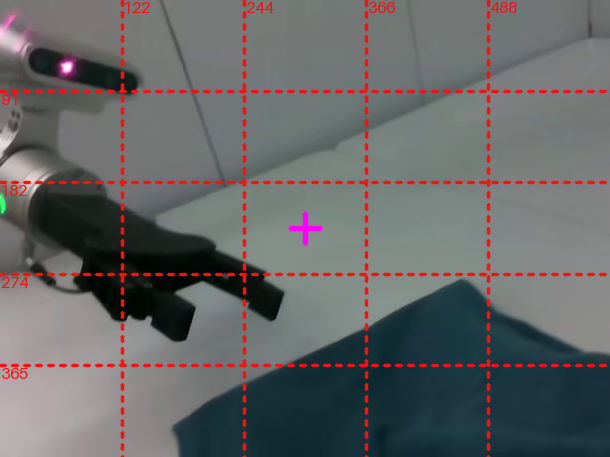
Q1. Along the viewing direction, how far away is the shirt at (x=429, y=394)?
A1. 0.380 metres

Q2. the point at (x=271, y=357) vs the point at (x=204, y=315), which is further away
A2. the point at (x=204, y=315)

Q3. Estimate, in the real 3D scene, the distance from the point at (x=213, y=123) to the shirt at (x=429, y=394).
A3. 0.579 metres

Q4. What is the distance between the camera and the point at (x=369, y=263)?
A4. 0.552 metres

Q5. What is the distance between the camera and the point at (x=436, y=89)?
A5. 1.006 metres

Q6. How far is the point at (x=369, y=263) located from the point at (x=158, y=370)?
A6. 0.213 metres

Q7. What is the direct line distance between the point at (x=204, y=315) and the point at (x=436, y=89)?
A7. 0.651 metres

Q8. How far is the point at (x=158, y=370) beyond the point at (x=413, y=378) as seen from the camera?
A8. 0.081 metres

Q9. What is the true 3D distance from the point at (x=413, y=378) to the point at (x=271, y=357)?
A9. 0.116 metres

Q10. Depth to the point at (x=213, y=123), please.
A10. 0.846 metres

